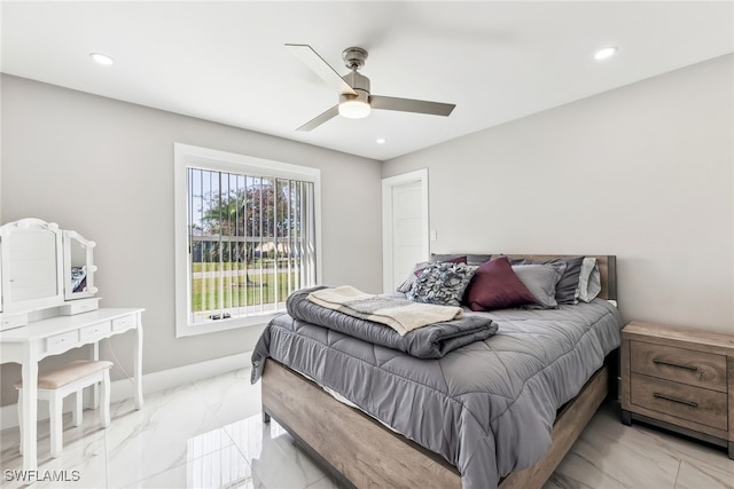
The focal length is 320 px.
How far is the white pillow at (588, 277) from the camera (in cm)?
252.9
